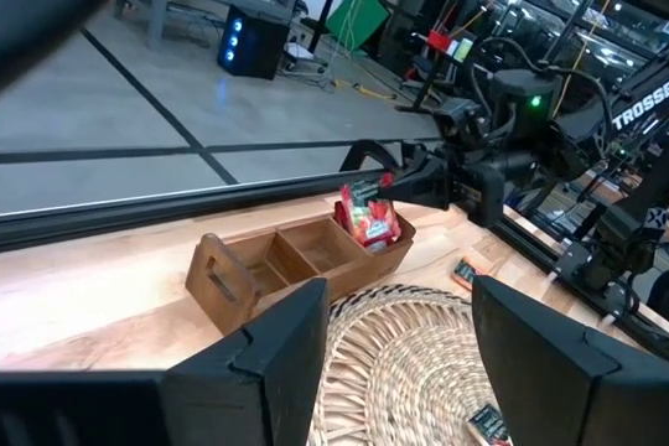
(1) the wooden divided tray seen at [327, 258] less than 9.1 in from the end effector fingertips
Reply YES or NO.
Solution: NO
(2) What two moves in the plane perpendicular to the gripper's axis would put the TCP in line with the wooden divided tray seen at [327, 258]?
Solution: 2.2 in to the left and 5.2 in down
